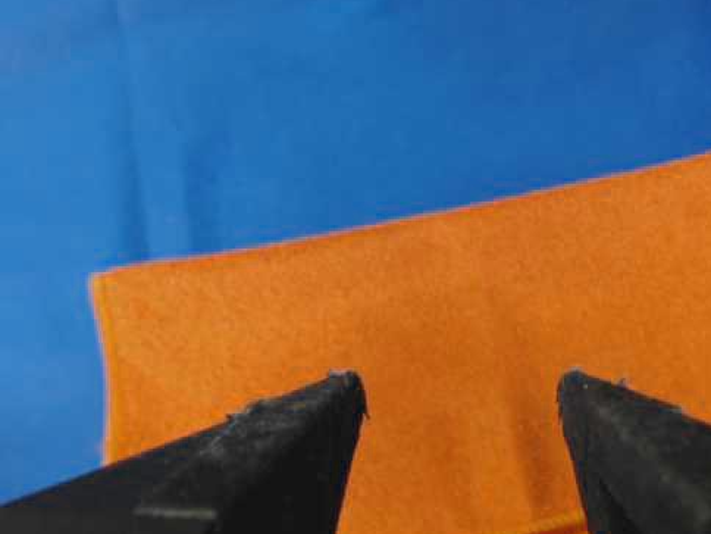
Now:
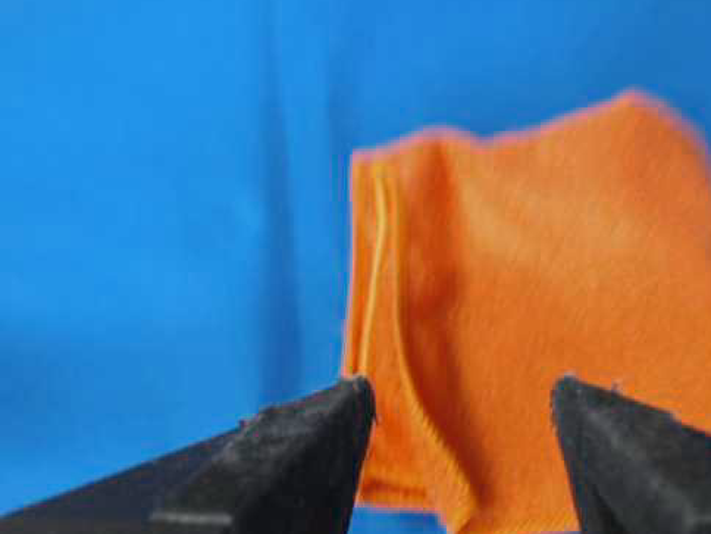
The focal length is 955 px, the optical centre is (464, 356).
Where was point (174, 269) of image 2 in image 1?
[32, 368]
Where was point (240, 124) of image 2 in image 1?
[93, 226]
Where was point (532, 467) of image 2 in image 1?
[390, 514]
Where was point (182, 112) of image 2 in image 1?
[38, 221]
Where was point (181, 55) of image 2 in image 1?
[35, 169]
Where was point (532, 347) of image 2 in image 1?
[383, 400]
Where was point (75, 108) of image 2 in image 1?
out of view
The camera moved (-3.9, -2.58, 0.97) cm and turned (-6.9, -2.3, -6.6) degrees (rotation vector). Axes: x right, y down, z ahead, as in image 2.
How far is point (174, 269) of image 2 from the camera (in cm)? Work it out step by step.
Match in image 1: (32, 368)
Lens distortion: small
With the camera's turn undone = (32, 368) rotated by (6.9, 2.3, 6.6) degrees = (82, 206)
Shift in x = 82 - 174 = -92 px
Pixels from centre = 82 - 464 = -382 px
Depth = (focal length * move right - pixels from centre * move ahead) / shift = (955 * (-3.9) - (-382) * 0.97) / (-92) = (-3724.5 - (-370.54)) / (-92) = -3353.96 / (-92) = 36.5 cm
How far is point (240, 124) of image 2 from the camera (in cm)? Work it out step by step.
Match in image 1: (93, 226)
Lens distortion: small
With the camera's turn undone = (93, 226) rotated by (6.9, 2.3, 6.6) degrees = (151, 69)
Shift in x = 151 - 240 = -89 px
Pixels from centre = 151 - 464 = -313 px
Depth = (focal length * move right - pixels from centre * move ahead) / shift = (955 * (-3.9) - (-313) * 0.97) / (-89) = (-3724.5 - (-303.61)) / (-89) = -3420.89 / (-89) = 38.4 cm
